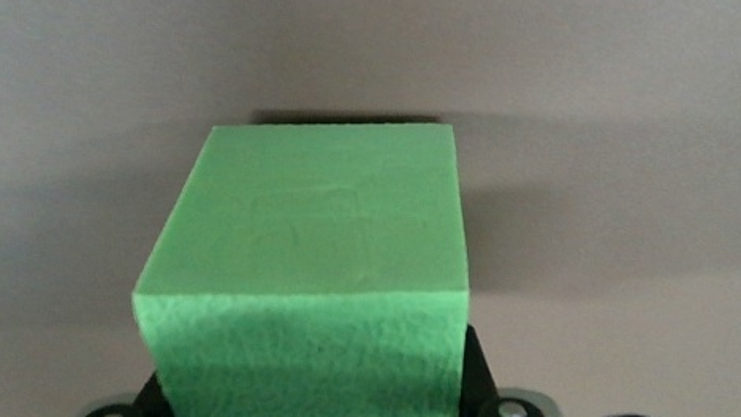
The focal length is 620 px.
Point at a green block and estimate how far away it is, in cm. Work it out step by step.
Position in the image: (300, 297)
Endpoints: (135, 312), (466, 309)
Size in pixels = √((466 − 135)² + (312 − 309)²) = 331 px
Physical size ≈ 5.9 cm
Depth = focal length × physical size / size in pixels = 620 × 5.9 / 331 = 11.1 cm
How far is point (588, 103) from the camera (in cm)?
15.6
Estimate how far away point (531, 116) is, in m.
0.159
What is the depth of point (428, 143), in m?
0.149
